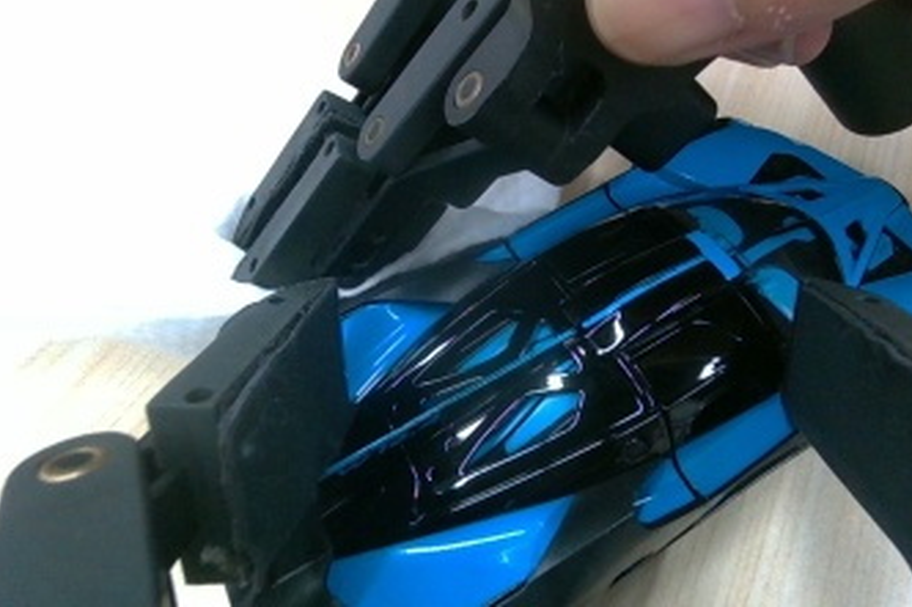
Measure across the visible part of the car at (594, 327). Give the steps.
Actual span ≈ 5.6 cm
Edges: (544, 218), (688, 529)
Span in the image = √((688 − 544)² + (529 − 218)²) = 343 px
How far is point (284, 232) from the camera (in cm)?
10.2
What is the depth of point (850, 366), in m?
0.076
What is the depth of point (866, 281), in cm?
10.0
